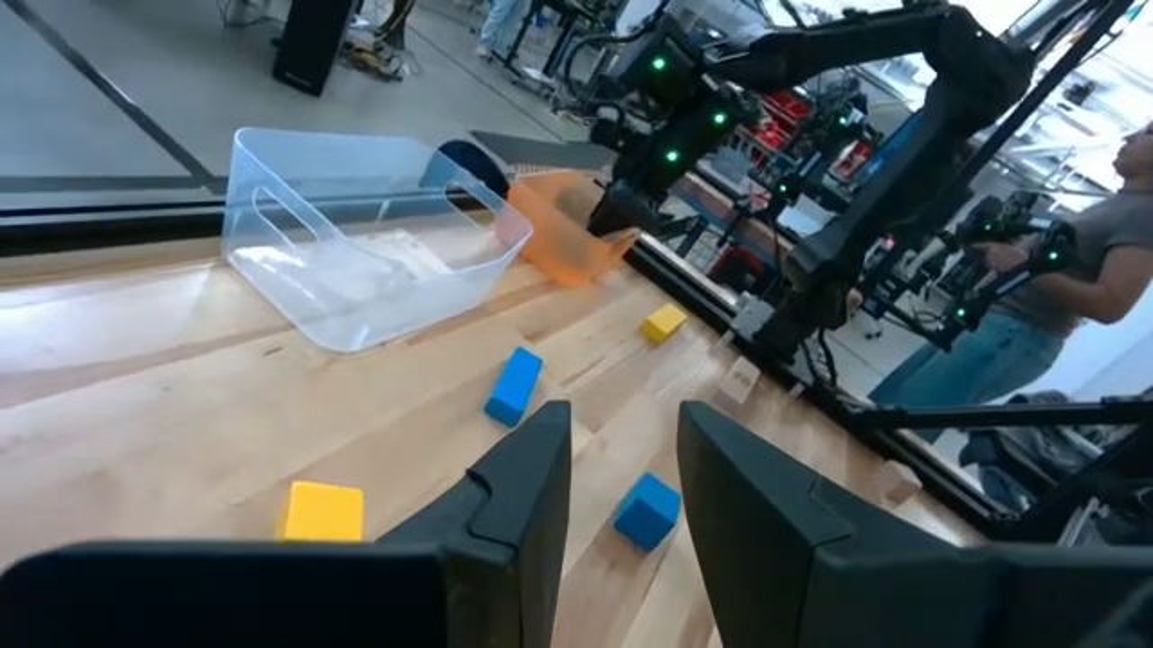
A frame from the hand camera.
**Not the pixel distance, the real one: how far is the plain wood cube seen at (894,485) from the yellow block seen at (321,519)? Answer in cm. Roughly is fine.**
Estimated: 61 cm.

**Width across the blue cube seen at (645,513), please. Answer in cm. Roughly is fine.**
I'd estimate 3 cm.

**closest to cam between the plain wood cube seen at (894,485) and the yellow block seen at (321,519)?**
Going with the yellow block.

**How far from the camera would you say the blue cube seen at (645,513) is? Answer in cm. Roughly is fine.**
Depth: 37 cm.

